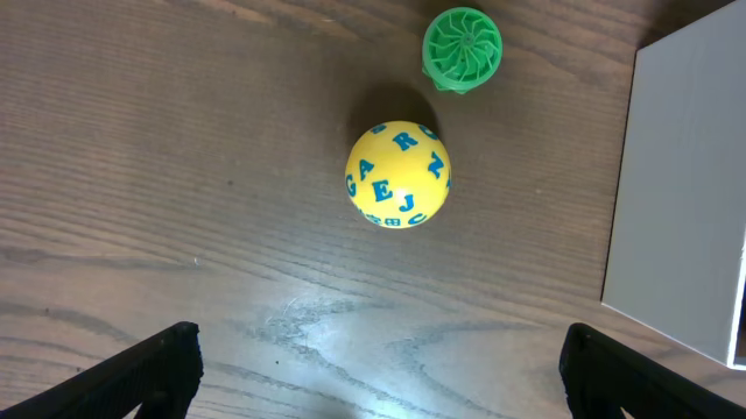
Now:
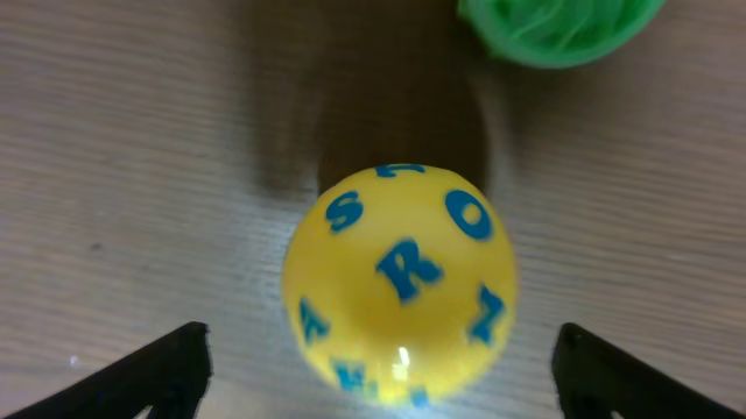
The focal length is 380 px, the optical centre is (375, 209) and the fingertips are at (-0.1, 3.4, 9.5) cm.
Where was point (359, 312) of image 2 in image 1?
[386, 156]
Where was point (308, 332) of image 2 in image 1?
[362, 174]
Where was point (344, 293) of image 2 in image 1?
[379, 150]
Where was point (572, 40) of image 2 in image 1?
[465, 77]
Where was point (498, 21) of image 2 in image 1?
[436, 69]
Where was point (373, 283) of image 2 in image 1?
[391, 145]
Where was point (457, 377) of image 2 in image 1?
[424, 187]
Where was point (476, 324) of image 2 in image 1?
[431, 164]
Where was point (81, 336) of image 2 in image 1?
[205, 243]
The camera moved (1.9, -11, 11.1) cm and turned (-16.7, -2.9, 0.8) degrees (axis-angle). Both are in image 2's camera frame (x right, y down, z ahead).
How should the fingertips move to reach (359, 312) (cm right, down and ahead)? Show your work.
Match in image 1: (386, 156)
Lens distortion: small
With the camera's turn undone = (386, 156) rotated by (16.7, 2.9, -0.8) degrees = (406, 34)
Disparity in y = 34 - 312 = -278 px
Pixels from centre = 34 - 209 = -175 px
Depth = (focal length * move down - pixels from centre * move ahead) / disparity = (380 * (-11) - (-175) * 11.1) / (-278) = (-4180 - (-1942.5)) / (-278) = -2237.5 / (-278) = 8.0 cm
Right of the camera = (x - centre x) * depth / focal length = (359 - 375) * 8.0 / 380 = -0.3 cm
Down from the camera = (y - centre y) * depth / focal length = (312 - 209) * 8.0 / 380 = 2.2 cm
From the fingertips = (right, down, depth) - fingertips = (-0.3, 2.2, 8.0) - (-0.1, 3.4, 9.5) = (-0.2, -1.2, -1.5) cm
Between the fingers? maybe
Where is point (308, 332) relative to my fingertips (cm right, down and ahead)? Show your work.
Match in image 1: (362, 174)
Lens distortion: small
With the camera's turn undone = (362, 174) rotated by (16.7, 2.9, -0.8) degrees = (380, 56)
Disparity in y = 56 - 332 = -276 px
Pixels from centre = 56 - 209 = -153 px
Depth = (focal length * move down - pixels from centre * move ahead) / disparity = (380 * (-11) - (-153) * 11.1) / (-276) = (-4180 - (-1698.3)) / (-276) = -2481.7 / (-276) = 9.0 cm
Right of the camera = (x - centre x) * depth / focal length = (308 - 375) * 9.0 / 380 = -1.6 cm
Down from the camera = (y - centre y) * depth / focal length = (332 - 209) * 9.0 / 380 = 2.9 cm
From the fingertips = (right, down, depth) - fingertips = (-1.6, 2.9, 9.0) - (-0.1, 3.4, 9.5) = (-1.5, -0.5, -0.5) cm
Between the fingers? yes
